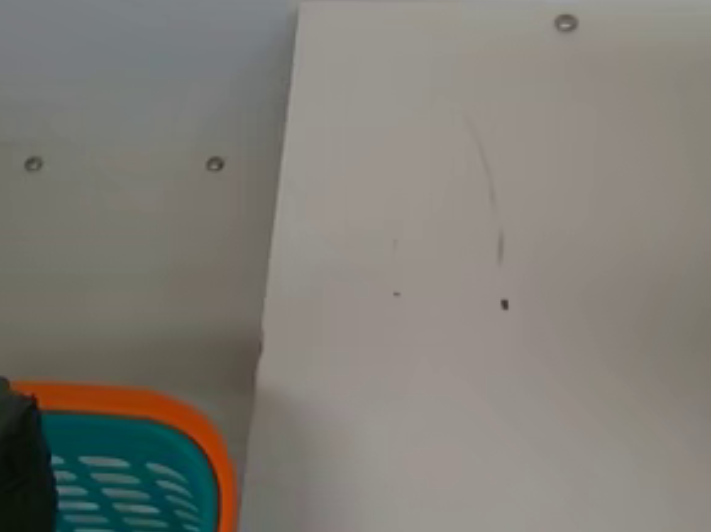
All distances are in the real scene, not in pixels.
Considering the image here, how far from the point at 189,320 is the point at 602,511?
35.3 centimetres

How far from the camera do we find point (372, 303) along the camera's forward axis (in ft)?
1.663

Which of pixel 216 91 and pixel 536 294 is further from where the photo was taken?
pixel 216 91

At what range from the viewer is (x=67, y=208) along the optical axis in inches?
29.74

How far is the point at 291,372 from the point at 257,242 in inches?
9.53

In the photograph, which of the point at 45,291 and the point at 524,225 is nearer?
the point at 524,225

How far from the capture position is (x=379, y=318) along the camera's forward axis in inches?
19.76

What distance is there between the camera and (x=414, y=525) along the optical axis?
1.452ft

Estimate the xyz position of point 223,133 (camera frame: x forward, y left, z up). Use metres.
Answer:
(0.761, 0.100, 0.102)

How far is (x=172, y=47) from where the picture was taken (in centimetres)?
68.7

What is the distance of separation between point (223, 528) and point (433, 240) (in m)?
0.202

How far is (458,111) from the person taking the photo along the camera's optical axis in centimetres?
56.9

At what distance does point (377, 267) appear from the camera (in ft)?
1.701

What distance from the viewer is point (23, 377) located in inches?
26.89

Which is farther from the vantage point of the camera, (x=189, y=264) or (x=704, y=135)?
(x=189, y=264)

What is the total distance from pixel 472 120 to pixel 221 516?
0.281 metres

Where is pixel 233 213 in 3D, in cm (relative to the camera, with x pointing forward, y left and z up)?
(73.5, 9.0, 3.9)

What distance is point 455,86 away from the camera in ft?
1.900

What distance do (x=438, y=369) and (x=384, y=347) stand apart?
30 mm

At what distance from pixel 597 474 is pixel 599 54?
0.887 ft

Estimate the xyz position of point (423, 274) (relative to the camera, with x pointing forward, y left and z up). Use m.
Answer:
(0.513, -0.038, -0.005)
